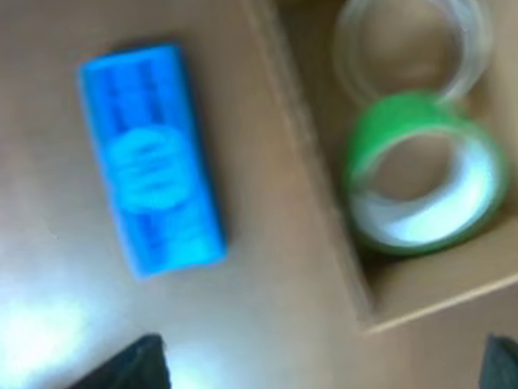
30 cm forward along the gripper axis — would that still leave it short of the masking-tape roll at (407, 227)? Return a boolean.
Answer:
false
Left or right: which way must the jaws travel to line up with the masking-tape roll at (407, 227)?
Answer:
Right.
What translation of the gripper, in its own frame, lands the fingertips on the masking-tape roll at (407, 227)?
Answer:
Right by 5.2 cm; down by 8.4 cm; forward by 20.4 cm.
